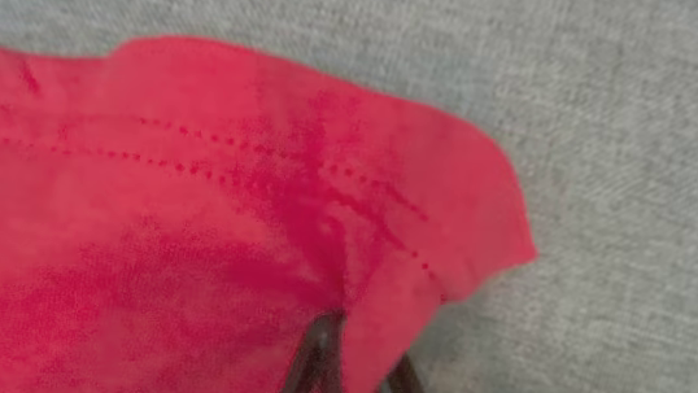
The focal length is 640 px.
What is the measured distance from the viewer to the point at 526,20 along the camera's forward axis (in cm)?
12.1

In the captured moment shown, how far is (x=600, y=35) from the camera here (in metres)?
0.120

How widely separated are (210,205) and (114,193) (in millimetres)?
19

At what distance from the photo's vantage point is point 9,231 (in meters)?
0.115

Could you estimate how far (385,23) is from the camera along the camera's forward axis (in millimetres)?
122

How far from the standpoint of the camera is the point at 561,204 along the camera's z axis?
0.372ft

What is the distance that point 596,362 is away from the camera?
107 millimetres

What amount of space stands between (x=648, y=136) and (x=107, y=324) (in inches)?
4.05

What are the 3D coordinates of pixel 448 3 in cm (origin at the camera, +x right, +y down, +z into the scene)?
(1.8, -3.5, 12.3)

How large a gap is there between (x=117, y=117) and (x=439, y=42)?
60 millimetres

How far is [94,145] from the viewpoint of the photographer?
114 mm

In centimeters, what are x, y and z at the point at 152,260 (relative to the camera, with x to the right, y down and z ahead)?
(-3.5, 1.2, 11.3)

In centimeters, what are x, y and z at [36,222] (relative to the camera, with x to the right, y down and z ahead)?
(-5.7, 0.5, 11.5)

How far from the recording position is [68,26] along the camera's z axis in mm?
126

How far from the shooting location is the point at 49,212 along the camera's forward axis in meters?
0.115
